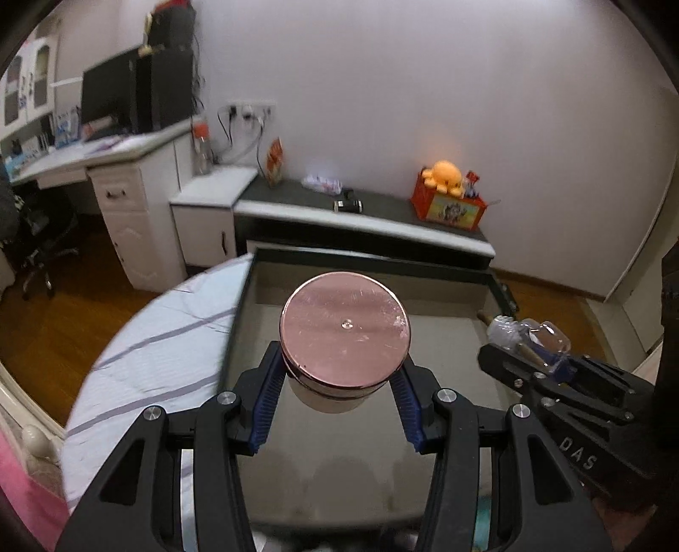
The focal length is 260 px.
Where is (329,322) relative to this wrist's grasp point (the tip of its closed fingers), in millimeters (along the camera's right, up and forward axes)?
(-1, 21, -46)

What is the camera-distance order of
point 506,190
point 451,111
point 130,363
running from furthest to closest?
point 506,190
point 451,111
point 130,363

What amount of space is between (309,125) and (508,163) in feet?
3.520

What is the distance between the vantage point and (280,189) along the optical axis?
3.722ft

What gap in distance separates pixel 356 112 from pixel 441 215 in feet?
2.037

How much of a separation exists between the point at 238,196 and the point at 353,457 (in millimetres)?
1056

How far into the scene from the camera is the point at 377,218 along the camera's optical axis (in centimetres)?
106.7

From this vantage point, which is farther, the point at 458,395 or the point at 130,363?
the point at 130,363

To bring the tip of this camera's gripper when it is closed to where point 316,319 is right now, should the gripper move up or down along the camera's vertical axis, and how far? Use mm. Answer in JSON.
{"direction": "up", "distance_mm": 22}

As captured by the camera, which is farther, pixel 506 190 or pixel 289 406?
pixel 506 190

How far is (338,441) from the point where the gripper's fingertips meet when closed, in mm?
104

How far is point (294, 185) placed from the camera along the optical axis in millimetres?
1179

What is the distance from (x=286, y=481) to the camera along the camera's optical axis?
0.148 meters

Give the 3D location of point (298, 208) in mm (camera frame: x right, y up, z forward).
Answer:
(-139, 291, 1036)

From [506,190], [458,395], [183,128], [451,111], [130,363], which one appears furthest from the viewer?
[506,190]

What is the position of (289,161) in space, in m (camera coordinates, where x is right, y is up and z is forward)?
(-0.215, 0.581, 1.191)

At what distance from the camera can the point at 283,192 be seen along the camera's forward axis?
3.673ft

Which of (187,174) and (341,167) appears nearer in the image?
(187,174)

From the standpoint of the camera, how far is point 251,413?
66 mm

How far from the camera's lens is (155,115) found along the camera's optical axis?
0.708 m

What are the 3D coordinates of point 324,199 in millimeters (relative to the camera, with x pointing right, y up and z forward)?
(-38, 354, 1120)

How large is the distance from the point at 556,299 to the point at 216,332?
2.388m

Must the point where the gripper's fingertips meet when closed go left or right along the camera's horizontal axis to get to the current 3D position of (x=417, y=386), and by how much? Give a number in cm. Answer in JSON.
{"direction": "right", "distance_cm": 2.9}

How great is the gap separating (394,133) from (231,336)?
3.951ft

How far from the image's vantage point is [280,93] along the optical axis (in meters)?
0.952

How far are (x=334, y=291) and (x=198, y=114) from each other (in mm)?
1367

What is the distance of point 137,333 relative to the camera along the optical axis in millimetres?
209
